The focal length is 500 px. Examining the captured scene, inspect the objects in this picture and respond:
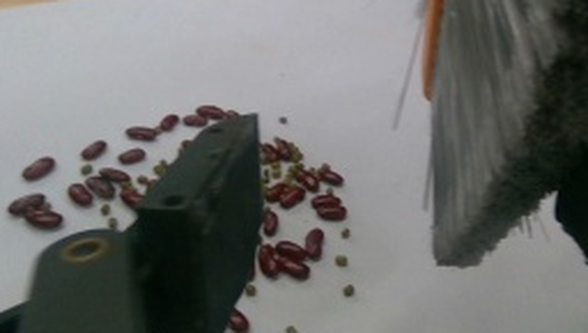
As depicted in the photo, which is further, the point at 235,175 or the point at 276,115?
the point at 276,115

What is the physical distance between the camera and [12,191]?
25.4 cm

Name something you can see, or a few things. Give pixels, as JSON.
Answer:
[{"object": "bristles", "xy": [563, 49]}]

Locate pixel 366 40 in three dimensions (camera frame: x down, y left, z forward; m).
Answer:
(-0.112, -0.065, 0.435)

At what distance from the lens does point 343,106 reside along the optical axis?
34.6 centimetres

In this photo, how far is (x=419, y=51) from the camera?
43.4cm

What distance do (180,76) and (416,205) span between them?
18.3 centimetres

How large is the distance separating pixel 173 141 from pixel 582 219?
24.3cm

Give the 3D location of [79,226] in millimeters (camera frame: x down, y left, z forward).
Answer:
(27, 96, 242)

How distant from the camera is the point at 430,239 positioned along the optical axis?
257 millimetres

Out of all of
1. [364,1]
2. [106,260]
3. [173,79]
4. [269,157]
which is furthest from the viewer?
[364,1]

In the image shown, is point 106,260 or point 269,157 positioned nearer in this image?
point 106,260

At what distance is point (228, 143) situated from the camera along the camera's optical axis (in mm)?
94

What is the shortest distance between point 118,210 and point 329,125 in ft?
0.454

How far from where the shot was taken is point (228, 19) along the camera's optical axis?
42.9 cm

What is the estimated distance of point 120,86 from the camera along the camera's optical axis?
0.333 m

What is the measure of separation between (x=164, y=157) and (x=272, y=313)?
113mm

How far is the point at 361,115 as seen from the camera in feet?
1.116
